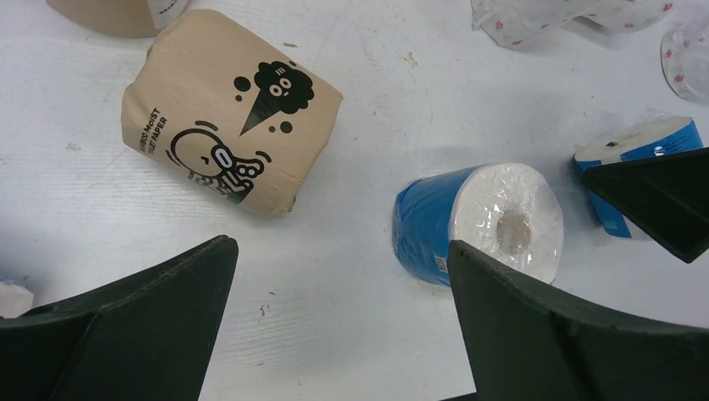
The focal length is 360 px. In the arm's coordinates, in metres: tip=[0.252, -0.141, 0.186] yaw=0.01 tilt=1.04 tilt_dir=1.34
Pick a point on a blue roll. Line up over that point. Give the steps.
Blue roll: pixel (477, 220)
Spot straight below the gripper: (272, 244)
Gap right in the picture ≈ 0.132 m
Gap up in the picture ≈ 0.018 m
Picture right, in the arm's axes = (cos(yaw), sin(yaw)) = (cos(0.01), sin(0.01)) = (1.000, 0.010)
Picture up, in the arm's axes = (-sin(yaw), cos(yaw)) = (-0.010, 1.000)
Move = gap right × picture right + gap up × picture up = 0.132 × (1.000, 0.010) + 0.018 × (-0.010, 1.000) = (0.132, 0.019) m
Goal = tip + move = (0.252, -0.141) + (0.132, 0.019) = (0.384, -0.122) m
Distance to move = √(0.132² + 0.019²) = 0.133 m
Lined up before moving (within 0.02 m)? 0.133 ≥ 0.02, so no
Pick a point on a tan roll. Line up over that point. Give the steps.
Tan roll: pixel (229, 125)
Spot straight below the gripper: (272, 244)
Gap right in the picture ≈ -0.042 m
Gap up in the picture ≈ 0.070 m
Picture right, in the arm's axes = (cos(yaw), sin(yaw)) = (cos(0.01), sin(0.01)) = (1.000, 0.010)
Picture up, in the arm's axes = (-sin(yaw), cos(yaw)) = (-0.010, 1.000)
Move = gap right × picture right + gap up × picture up = -0.042 × (1.000, 0.010) + 0.070 × (-0.010, 1.000) = (-0.043, 0.070) m
Goal = tip + move = (0.252, -0.141) + (-0.043, 0.070) = (0.209, -0.071) m
Distance to move = √((-0.043)² + 0.070²) = 0.082 m
Lined up before moving (within 0.02 m)? 0.082 ≥ 0.02, so no
